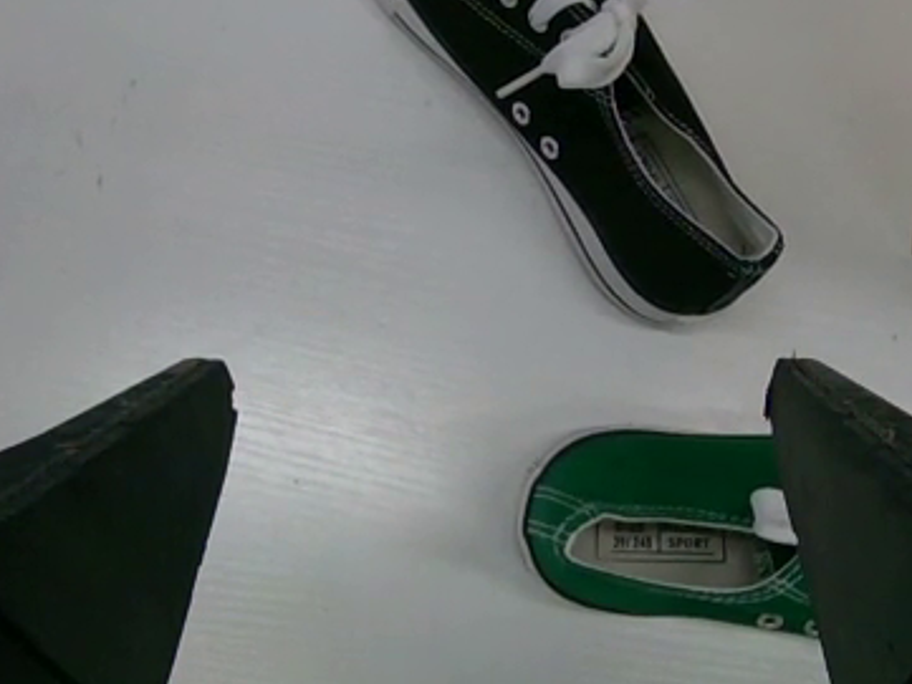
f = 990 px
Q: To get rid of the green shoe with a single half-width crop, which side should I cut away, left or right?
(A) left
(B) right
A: B
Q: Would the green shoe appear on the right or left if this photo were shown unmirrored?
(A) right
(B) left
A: A
